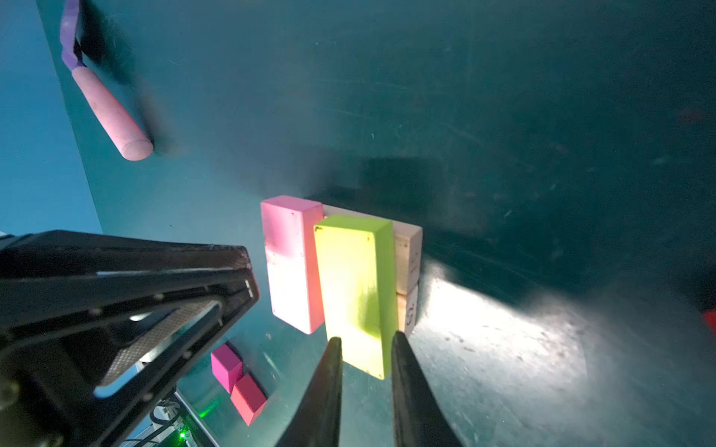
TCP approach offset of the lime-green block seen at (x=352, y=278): 1.3 cm
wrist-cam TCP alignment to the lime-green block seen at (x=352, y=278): Left: 0.2 cm, up: 2.0 cm
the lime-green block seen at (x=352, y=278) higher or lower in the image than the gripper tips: Higher
